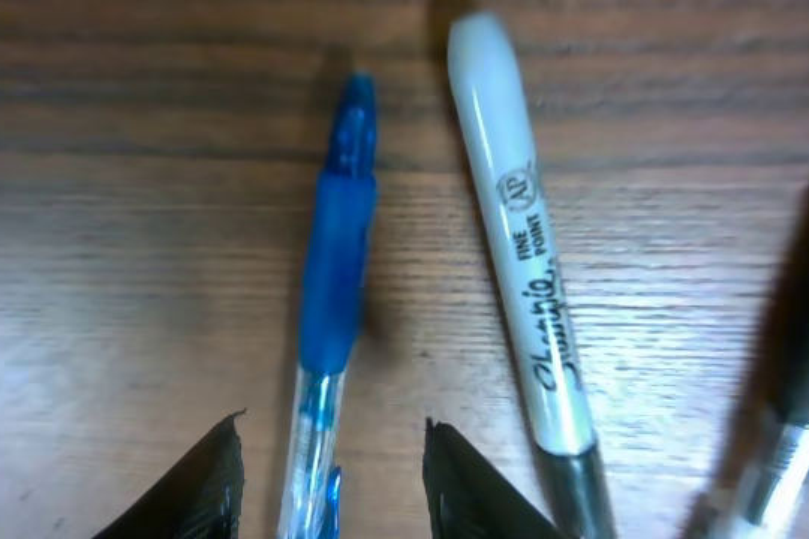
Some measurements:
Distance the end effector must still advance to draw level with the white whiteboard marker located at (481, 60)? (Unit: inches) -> 0.5 inches
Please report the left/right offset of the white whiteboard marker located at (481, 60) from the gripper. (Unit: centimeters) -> 2.4 centimeters right
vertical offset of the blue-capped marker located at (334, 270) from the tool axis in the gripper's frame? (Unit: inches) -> 1.3 inches up
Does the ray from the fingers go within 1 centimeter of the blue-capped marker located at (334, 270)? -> no
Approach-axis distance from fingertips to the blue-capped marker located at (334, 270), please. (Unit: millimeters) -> 13 millimeters
